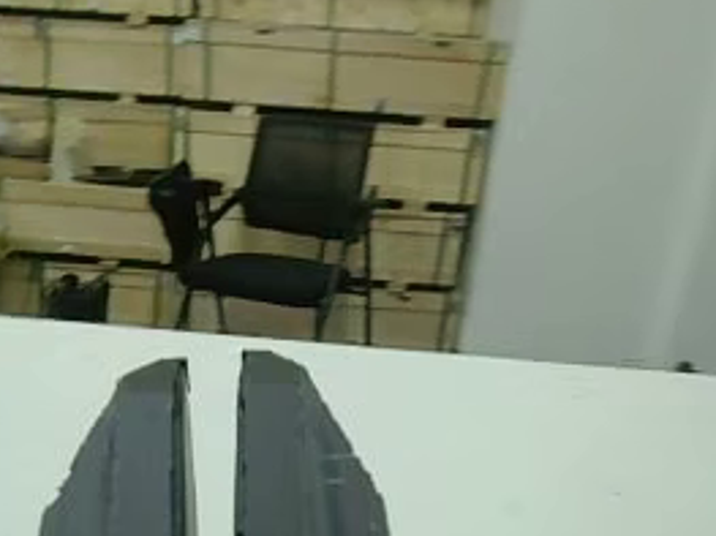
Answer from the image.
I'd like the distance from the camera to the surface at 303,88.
~2.8 m

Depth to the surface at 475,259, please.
~2.7 m

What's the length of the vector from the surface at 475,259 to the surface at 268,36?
~1.0 m

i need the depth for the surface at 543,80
~2.6 m

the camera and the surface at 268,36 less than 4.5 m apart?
yes

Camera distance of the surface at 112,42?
~2.8 m

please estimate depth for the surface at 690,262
~2.7 m

